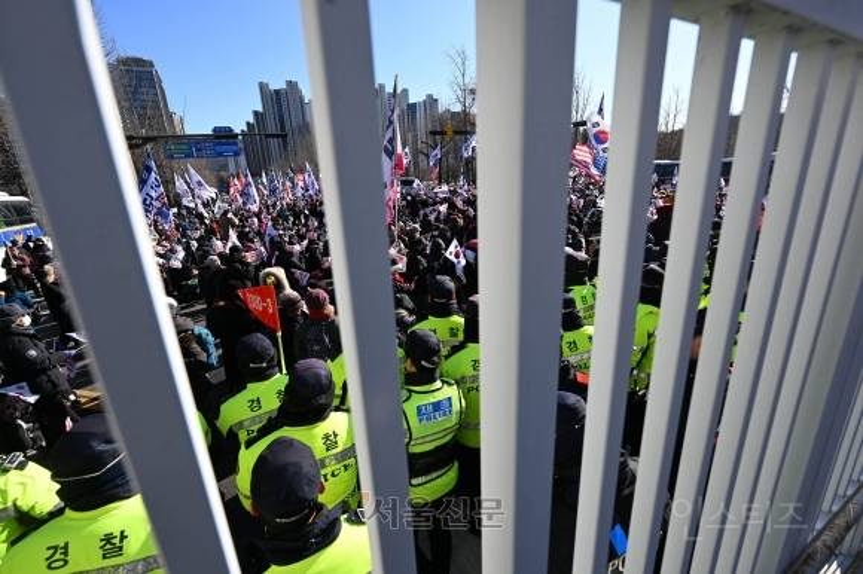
**Please work out how wide the black knit cap at column 284, row 481 is.**
0.21 metres

**I need the actual distance from the police officer at column 470, row 394 to the black knit cap at column 284, row 481, not the on-screen one.**
1.26 metres

**Out of the police officer at column 470, row 394 and the black knit cap at column 284, row 481, which is closer in?**
the black knit cap

